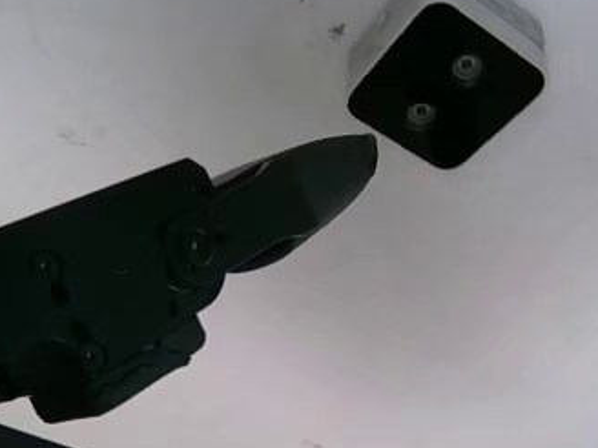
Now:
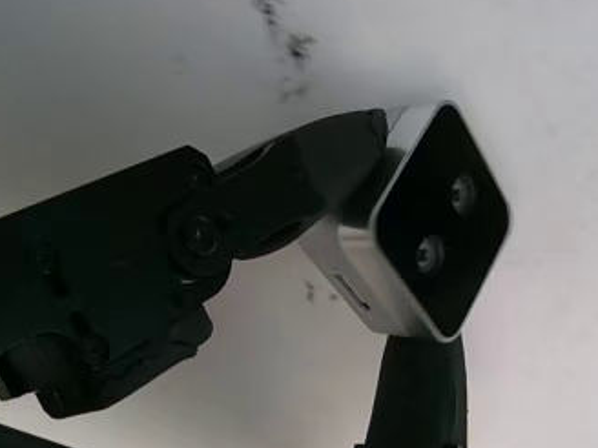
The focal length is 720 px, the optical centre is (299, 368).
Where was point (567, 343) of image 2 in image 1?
out of view
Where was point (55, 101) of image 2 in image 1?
out of view
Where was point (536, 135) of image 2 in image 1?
out of view
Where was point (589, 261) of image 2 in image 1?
out of view
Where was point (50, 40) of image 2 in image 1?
out of view
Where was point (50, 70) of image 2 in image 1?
out of view
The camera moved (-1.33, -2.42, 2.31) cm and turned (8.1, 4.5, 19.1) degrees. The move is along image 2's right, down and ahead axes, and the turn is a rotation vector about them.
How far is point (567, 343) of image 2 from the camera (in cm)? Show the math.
Match in image 1: out of view, so can't triangulate
Depth by eye ≈ 25.0 cm
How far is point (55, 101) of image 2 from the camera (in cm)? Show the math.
Match in image 1: out of view, so can't triangulate
Depth by eye ≈ 15.4 cm
